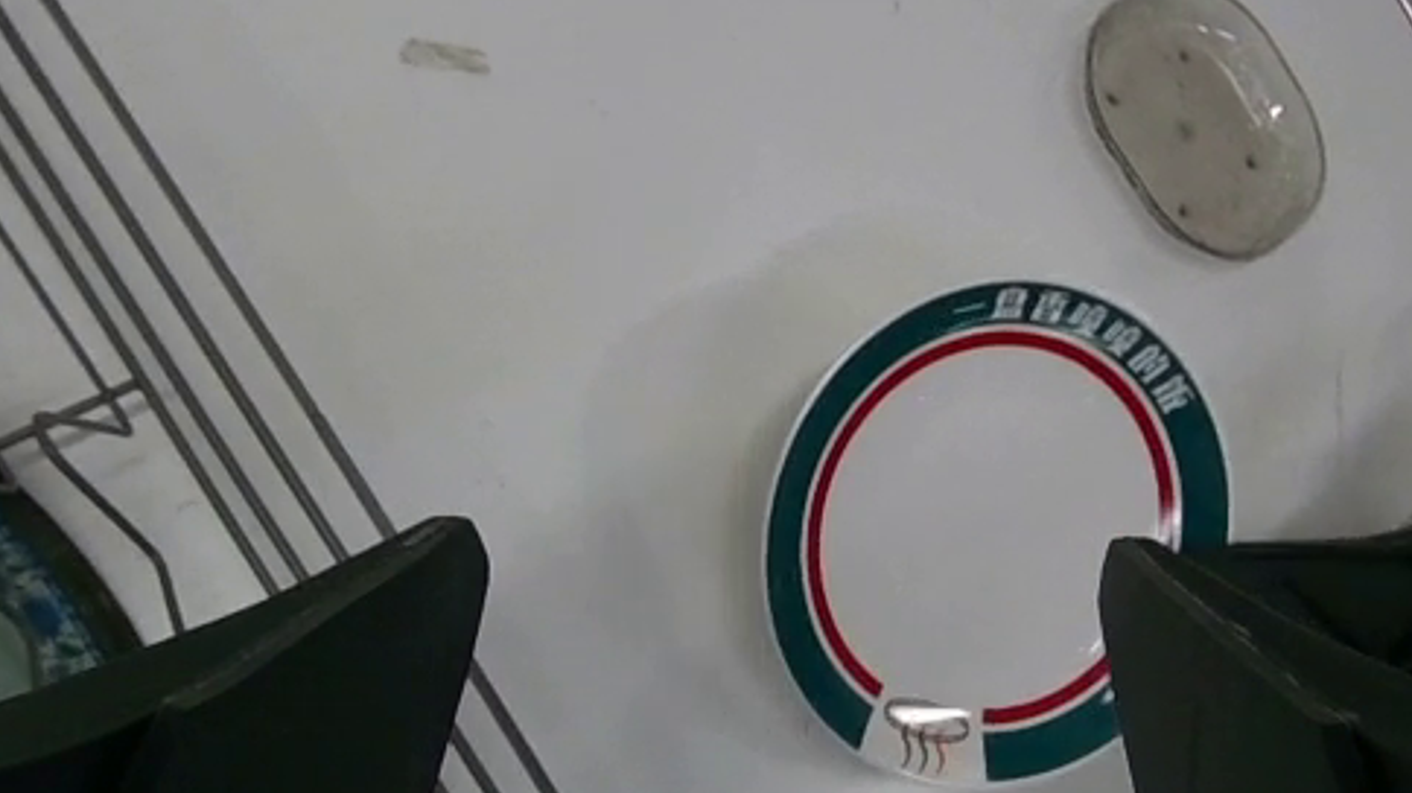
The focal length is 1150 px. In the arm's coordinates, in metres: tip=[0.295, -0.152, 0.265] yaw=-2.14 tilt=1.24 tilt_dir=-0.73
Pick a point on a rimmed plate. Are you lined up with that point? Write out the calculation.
Rimmed plate: at (999, 532)
Spot straight below the gripper: (472, 696)
Gap right in the picture ≈ 0.199 m
Gap up in the picture ≈ 0.074 m
Picture right, in the arm's axes = (cos(yaw), sin(yaw)) = (cos(-2.14), sin(-2.14)) = (-0.539, -0.842)
Picture up, in the arm's axes = (-sin(yaw), cos(yaw)) = (0.842, -0.539)
Move = gap right · picture right + gap up · picture up = 0.199 · (-0.539, -0.842) + 0.074 · (0.842, -0.539) = (-0.045, -0.207) m
Goal = tip + move = (0.295, -0.152) + (-0.045, -0.207) = (0.250, -0.359) m
Distance to move = √((-0.045)² + (-0.207)²) = 0.212 m
Lined up (within 0.02 m)? 0.212 ≥ 0.02, so no
